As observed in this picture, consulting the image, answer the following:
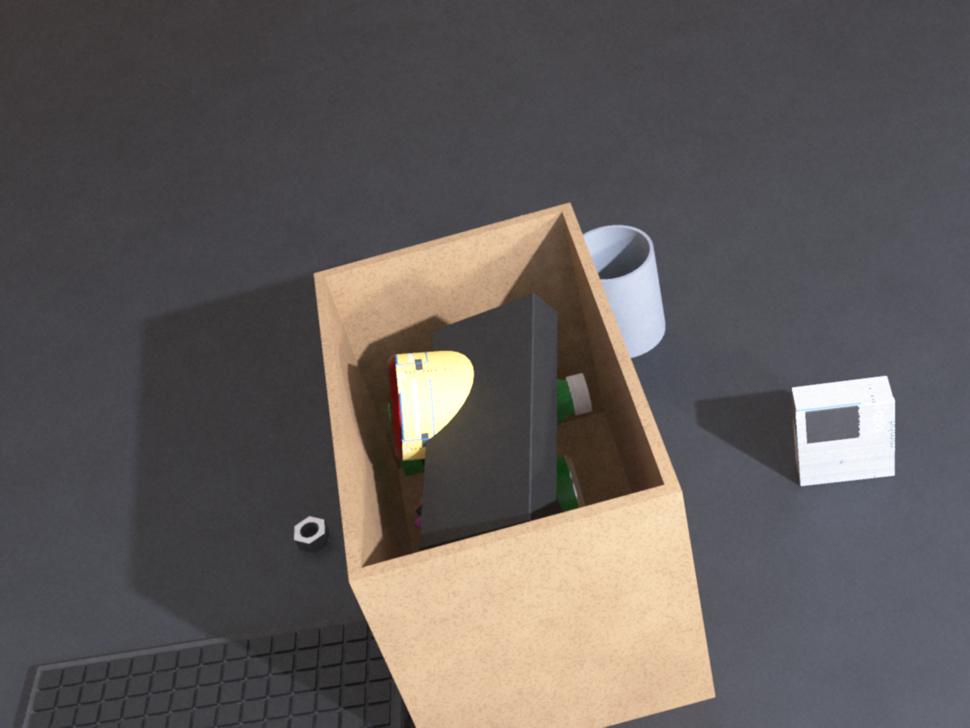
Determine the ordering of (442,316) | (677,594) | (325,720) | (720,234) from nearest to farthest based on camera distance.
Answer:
(677,594), (325,720), (442,316), (720,234)

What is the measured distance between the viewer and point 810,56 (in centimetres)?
144.3

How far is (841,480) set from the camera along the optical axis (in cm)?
100.6

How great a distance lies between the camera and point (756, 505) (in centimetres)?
100.8

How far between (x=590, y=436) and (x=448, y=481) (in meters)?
0.27

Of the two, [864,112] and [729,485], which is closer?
[729,485]

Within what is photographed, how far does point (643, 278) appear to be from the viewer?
1105 mm

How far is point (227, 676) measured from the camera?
3.196 ft

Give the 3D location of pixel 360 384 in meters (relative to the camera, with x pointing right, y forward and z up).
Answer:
(-0.097, 1.004, -0.016)

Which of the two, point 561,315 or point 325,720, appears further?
point 561,315

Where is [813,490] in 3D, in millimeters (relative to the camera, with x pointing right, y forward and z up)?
(256, 1006, -98)

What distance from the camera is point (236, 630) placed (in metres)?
1.03

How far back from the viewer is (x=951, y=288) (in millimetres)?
1134

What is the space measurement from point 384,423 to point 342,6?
88.8 centimetres

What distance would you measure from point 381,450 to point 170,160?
2.285 feet

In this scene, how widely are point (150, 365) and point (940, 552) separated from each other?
764 millimetres

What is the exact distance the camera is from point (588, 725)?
89.2 centimetres

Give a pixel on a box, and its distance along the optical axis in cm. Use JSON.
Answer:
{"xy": [844, 430], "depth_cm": 96.7}
